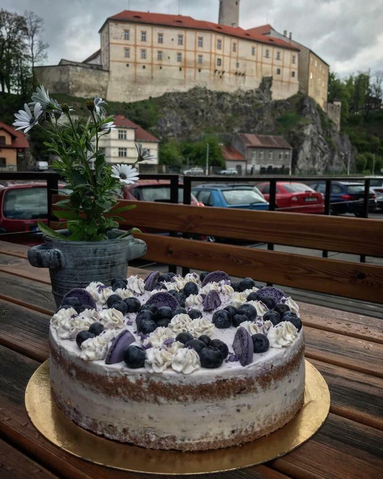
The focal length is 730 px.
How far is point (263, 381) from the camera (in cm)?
110.3
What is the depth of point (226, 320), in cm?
111.2
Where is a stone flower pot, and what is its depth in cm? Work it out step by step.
Pixel: (84, 261)
Endpoints: (32, 265), (145, 251)
Apparent span = sqrt((145 - 32)**2 + (265 - 251)**2) = 114 px
True span ~ 17.6 cm
Distance from the camera = focal length * true span / apparent span = 730 * 17.6 / 114 = 112.7 cm
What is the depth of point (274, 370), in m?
1.104
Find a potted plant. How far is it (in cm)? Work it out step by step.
Pixel: (85, 199)
Endpoints: (67, 105), (94, 280)
Apparent span = sqrt((94 - 67)**2 + (280 - 105)**2) = 177 px
True span ~ 27.6 cm
Distance from the camera = focal length * true span / apparent span = 730 * 27.6 / 177 = 113.8 cm
